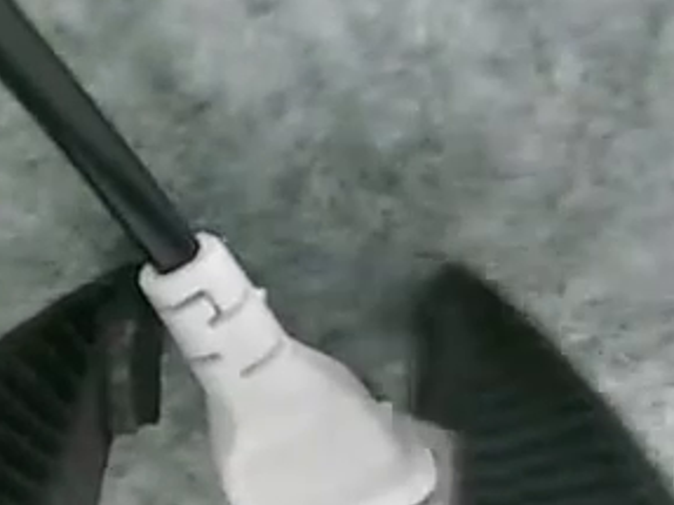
Could you tell me how far apart the spot at (531, 229) and the white two-prong plug located at (292, 456) really are?
Answer: 38 millimetres
Camera-to-white two-prong plug located at (292, 456) range?
Answer: 116 millimetres
How much distance separates the camera from the spot at (644, 128)?
Answer: 123 millimetres
Quick one: depth of the spot at (668, 398)?
Answer: 143 millimetres
From this vantage point, how far off is the spot at (473, 19)?
Answer: 112 millimetres
what is distance of the spot at (55, 391) to the camera
Answer: 105 millimetres
If I drew a straight line from the spot at (499, 435) to the spot at (668, 398), how long would it be?
Answer: 50 millimetres
What's the distance from my viewpoint to the spot at (499, 435)?
Answer: 102 millimetres
